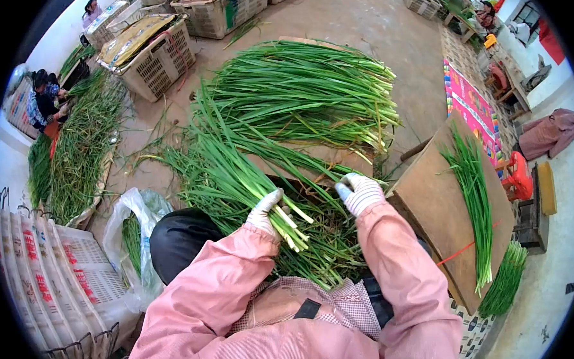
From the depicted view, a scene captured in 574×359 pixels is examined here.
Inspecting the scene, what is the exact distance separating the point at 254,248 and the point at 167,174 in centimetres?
71.2

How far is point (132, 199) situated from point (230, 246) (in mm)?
626

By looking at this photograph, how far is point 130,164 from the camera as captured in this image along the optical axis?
81.6cm

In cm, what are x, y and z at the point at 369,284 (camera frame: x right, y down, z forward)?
(18.6, 23.6, 37.4)

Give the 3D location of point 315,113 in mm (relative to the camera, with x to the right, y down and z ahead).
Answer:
(66, -156, 447)

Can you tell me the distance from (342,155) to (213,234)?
0.358m

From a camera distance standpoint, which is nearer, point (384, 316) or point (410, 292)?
point (410, 292)

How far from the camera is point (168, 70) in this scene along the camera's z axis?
889 millimetres

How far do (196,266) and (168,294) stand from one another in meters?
0.075

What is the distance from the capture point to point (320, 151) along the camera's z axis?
1.561ft

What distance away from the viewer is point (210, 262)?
0.288m

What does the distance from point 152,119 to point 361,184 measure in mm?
1125

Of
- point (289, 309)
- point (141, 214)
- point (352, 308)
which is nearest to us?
point (289, 309)

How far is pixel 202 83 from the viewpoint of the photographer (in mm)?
468

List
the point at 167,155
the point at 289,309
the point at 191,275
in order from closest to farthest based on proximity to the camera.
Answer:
the point at 191,275
the point at 289,309
the point at 167,155

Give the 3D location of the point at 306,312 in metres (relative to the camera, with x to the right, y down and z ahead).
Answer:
(0.033, 0.235, 0.291)

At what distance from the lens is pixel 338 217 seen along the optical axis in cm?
55.5

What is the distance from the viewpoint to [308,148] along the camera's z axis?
47.8 cm

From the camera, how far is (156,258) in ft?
0.967

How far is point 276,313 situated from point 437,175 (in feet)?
1.686

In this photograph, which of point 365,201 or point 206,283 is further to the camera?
point 365,201

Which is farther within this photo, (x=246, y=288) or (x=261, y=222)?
(x=261, y=222)

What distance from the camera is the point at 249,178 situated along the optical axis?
39.7 centimetres
